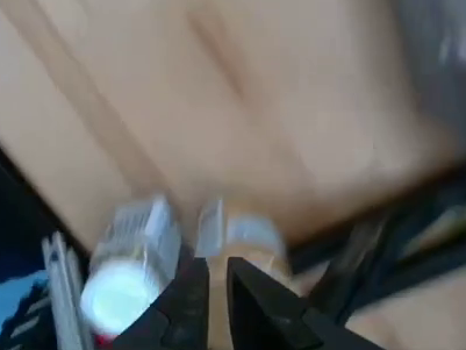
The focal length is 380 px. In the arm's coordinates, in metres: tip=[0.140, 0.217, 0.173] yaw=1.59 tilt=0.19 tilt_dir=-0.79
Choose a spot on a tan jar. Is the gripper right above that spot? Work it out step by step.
Tan jar: pixel (242, 236)
Spot straight below the gripper: (237, 118)
Offset right in the image ≈ 0.008 m
Offset up in the image ≈ -0.057 m
Image right, in the arm's axes = (cos(yaw), sin(yaw)) = (cos(1.59), sin(1.59)) = (-0.019, 1.000)
Image up, in the arm's axes = (-sin(yaw), cos(yaw)) = (-1.000, -0.019)
Move = offset right × image right + offset up × image up = 0.008 × (-0.019, 1.000) + (-0.057) × (-1.000, -0.019) = (0.057, 0.009) m
Target = tip + move = (0.140, 0.217) + (0.057, 0.009) = (0.197, 0.226) m
Distance to move = √(0.057² + 0.009²) = 0.058 m
Lined up (within 0.02 m)? 0.058 ≥ 0.02, so no
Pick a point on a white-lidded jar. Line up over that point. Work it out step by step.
White-lidded jar: pixel (124, 268)
Spot straight below the gripper: (237, 118)
Offset right in the image ≈ -0.055 m
Offset up in the image ≈ -0.057 m
Image right, in the arm's axes = (cos(yaw), sin(yaw)) = (cos(1.59), sin(1.59)) = (-0.019, 1.000)
Image up, in the arm's axes = (-sin(yaw), cos(yaw)) = (-1.000, -0.019)
Move = offset right × image right + offset up × image up = -0.055 × (-0.019, 1.000) + (-0.057) × (-1.000, -0.019) = (0.058, -0.054) m
Target = tip + move = (0.140, 0.217) + (0.058, -0.054) = (0.198, 0.163) m
Distance to move = √(0.058² + (-0.054)²) = 0.079 m
Lined up before the move (within 0.02 m)? 0.079 ≥ 0.02, so no
